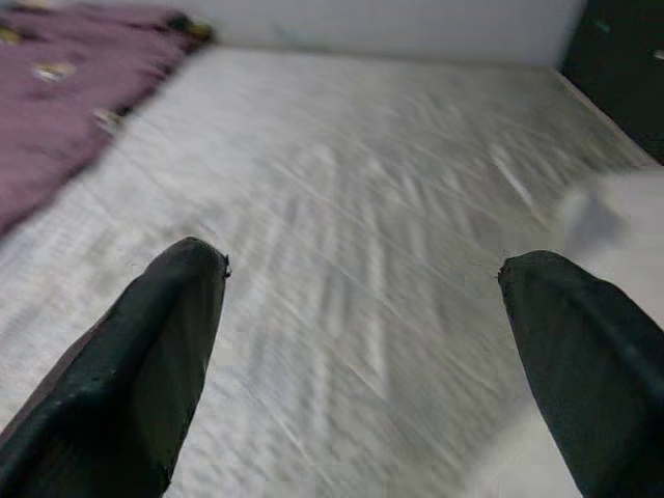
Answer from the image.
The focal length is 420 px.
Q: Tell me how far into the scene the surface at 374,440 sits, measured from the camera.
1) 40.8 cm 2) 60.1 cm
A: 1
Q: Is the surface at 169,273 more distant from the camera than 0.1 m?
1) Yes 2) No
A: 2
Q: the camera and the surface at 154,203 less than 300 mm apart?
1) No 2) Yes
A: 1
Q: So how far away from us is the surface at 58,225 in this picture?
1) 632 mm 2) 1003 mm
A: 1
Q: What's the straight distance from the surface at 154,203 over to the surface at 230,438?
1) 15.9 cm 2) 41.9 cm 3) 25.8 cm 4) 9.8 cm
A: 2
